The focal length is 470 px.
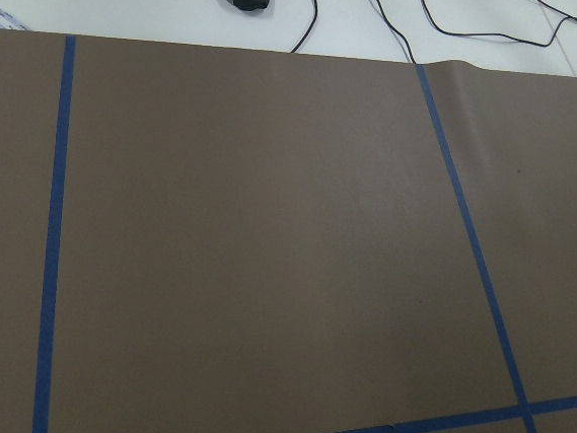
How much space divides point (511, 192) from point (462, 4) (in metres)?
0.47

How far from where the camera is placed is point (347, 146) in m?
0.50

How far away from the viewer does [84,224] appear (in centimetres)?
39.5

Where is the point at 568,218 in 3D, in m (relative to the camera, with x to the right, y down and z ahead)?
(0.318, 0.002, 0.544)

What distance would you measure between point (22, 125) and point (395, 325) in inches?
15.07

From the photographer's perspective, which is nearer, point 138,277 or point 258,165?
point 138,277

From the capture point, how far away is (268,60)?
1.715 feet

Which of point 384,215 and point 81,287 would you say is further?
point 384,215

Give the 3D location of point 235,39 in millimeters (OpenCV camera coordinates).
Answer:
(-75, -253, 665)

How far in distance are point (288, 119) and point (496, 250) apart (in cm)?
25.7

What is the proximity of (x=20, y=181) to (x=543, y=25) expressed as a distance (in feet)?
3.02

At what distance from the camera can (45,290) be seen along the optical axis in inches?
14.38

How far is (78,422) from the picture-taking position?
33.5 cm

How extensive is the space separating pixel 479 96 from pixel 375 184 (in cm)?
20.8

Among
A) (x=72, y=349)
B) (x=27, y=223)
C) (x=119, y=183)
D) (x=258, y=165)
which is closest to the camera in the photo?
(x=72, y=349)

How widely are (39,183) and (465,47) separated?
0.70 metres

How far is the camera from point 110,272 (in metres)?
0.38

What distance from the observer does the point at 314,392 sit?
0.39 metres

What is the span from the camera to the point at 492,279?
48.2cm

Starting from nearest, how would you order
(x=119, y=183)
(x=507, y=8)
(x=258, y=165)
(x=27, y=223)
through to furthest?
(x=27, y=223), (x=119, y=183), (x=258, y=165), (x=507, y=8)

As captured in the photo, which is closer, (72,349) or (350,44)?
(72,349)

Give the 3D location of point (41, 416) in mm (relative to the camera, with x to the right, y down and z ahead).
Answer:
(-176, 142, 331)

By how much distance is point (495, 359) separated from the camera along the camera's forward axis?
17.53 inches
